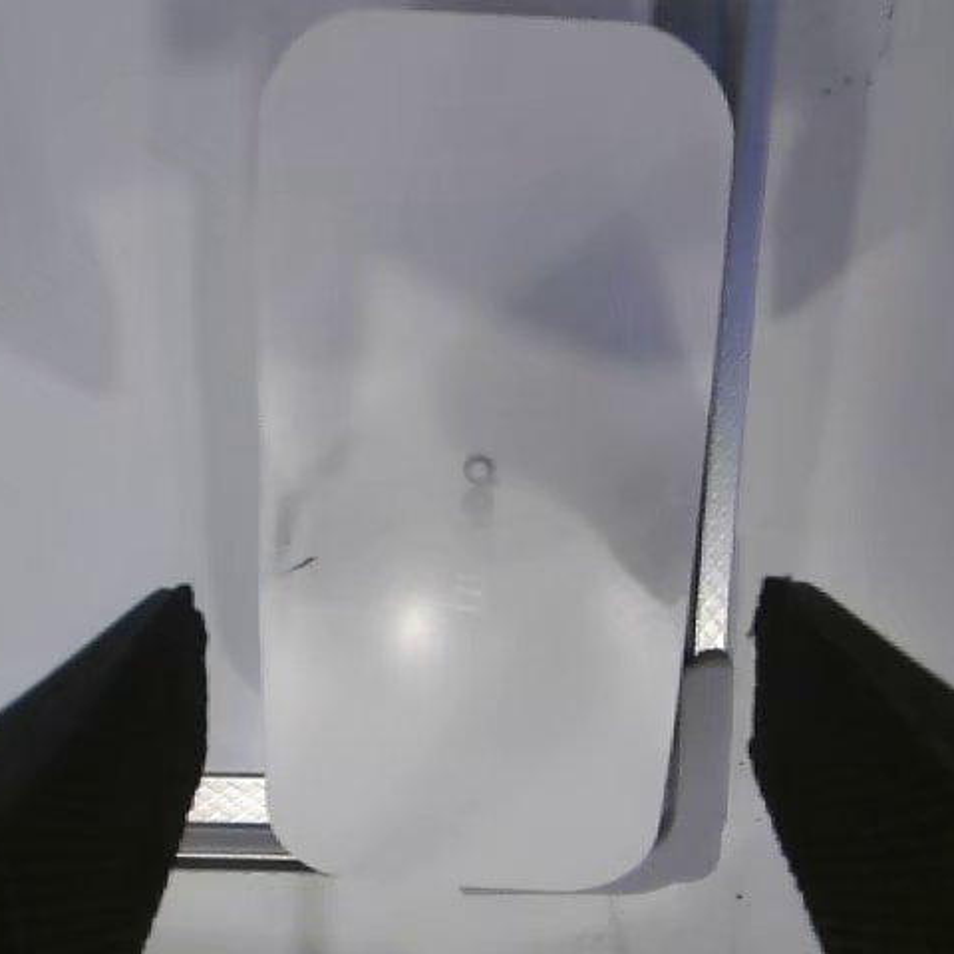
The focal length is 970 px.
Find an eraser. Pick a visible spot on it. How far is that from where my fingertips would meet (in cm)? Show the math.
Where the fingertips would meet: pixel (476, 645), depth ≈ 12.1 cm
Eraser: pixel (491, 440), depth ≈ 13.0 cm
Forward = object depth − fingertip depth = 13.0 − 12.1 = 0.9 cm
Right of the fingertips ≈ 0.2 cm
Down from the fingertips ≈ -2.5 cm
Straight-line distance = √(forward² + right² + down²) = √(0.9² + 0.2² + (-2.5)²) = 2.7 cm
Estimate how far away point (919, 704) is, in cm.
8.9
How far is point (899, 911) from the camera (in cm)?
8.4
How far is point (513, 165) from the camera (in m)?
0.123
